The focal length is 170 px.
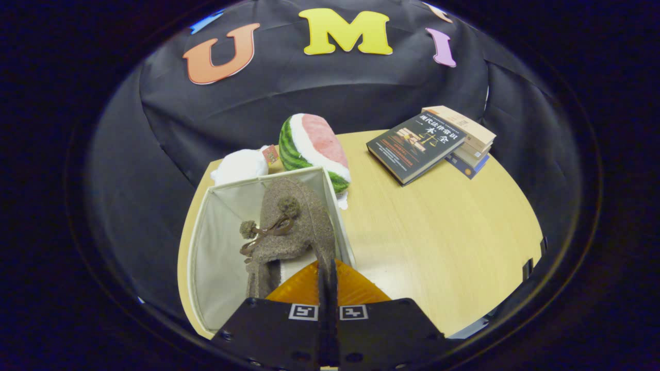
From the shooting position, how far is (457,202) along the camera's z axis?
34.9 centimetres

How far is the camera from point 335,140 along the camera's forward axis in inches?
14.71

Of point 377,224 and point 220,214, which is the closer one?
point 220,214

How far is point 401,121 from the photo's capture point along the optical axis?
2.244 feet

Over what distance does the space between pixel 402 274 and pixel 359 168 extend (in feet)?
1.10

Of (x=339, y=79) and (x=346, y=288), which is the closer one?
(x=346, y=288)

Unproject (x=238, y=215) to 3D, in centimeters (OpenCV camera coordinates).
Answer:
(-18.1, 5.9, 27.4)

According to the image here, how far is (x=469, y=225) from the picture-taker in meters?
0.29

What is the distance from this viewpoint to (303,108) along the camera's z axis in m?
0.57

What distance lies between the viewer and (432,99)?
1.957ft

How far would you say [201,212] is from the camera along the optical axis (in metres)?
0.19

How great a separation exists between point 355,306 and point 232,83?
72.7cm

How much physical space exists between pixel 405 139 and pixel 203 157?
83.2 centimetres

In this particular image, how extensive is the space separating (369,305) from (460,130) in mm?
542

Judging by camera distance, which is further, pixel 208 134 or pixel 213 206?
pixel 208 134

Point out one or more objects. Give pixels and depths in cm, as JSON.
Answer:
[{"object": "dark book", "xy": [415, 146], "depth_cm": 40.3}, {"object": "white plush", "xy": [240, 166], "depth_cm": 32.7}, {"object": "pale wooden table", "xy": [438, 242], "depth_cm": 28.4}, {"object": "open white box", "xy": [206, 247], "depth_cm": 16.9}, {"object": "watermelon plush", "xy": [314, 146], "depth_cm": 33.0}]

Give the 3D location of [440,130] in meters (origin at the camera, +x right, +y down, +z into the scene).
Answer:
(0.314, -0.196, 0.393)

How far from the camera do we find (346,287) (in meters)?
0.09
